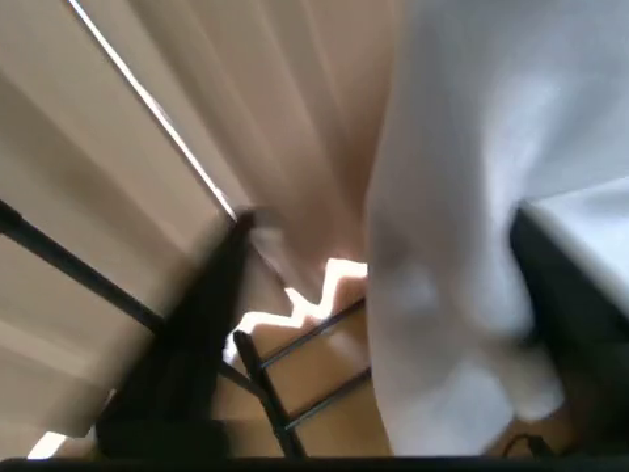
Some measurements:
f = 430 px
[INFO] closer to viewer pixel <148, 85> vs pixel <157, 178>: pixel <148, 85>
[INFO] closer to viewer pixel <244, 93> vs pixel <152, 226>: pixel <244, 93>
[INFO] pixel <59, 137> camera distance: 62.7 centimeters
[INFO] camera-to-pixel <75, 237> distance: 69.6 centimeters
